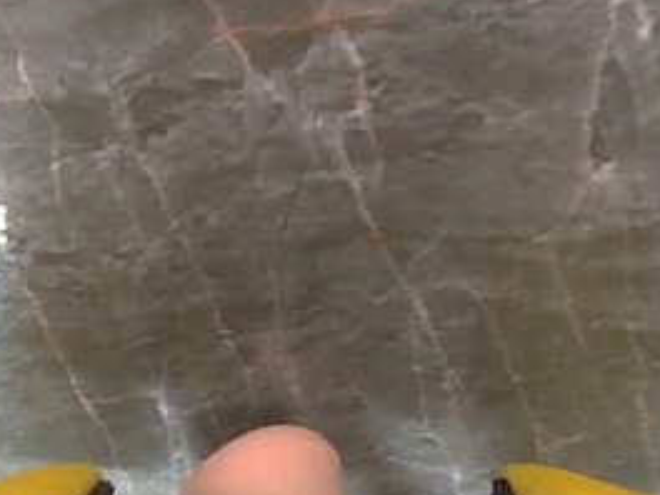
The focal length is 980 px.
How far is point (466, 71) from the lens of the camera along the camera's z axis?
0.083 meters

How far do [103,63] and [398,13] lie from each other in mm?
26

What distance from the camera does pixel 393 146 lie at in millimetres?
86

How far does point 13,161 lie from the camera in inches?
3.47

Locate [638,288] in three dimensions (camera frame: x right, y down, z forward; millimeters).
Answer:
(28, 4, 92)

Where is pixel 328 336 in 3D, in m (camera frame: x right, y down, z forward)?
(0.000, 0.008, 0.096)

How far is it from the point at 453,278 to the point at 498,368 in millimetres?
11

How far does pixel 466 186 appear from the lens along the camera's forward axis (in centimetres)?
8.8

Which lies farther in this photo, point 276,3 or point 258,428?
point 258,428

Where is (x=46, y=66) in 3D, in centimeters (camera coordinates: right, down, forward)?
(-2.5, -1.6, 8.4)

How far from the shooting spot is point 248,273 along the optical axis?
0.304 ft

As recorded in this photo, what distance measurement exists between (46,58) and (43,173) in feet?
0.036

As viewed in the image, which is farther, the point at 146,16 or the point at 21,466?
the point at 21,466

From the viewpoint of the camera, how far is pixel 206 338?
0.096 m

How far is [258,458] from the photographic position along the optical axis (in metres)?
0.094

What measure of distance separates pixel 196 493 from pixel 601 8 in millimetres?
58

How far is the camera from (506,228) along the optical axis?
0.294 feet

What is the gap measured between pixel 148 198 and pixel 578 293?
0.134ft

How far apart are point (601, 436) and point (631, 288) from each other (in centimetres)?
1.7

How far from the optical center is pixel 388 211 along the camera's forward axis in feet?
0.293
